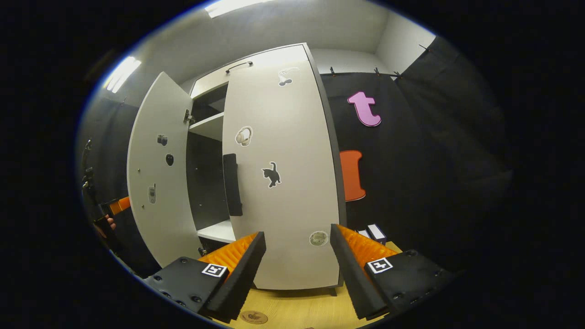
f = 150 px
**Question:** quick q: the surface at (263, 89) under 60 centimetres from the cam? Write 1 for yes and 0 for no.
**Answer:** 1

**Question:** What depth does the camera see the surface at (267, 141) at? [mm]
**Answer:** roughly 324 millimetres

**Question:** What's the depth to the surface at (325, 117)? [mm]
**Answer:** roughly 313 millimetres

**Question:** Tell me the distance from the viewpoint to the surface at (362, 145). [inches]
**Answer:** roughly 29.9 inches

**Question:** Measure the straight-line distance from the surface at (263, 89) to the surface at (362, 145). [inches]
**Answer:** roughly 25.3 inches

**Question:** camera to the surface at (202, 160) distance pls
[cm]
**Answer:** roughly 52.4 centimetres

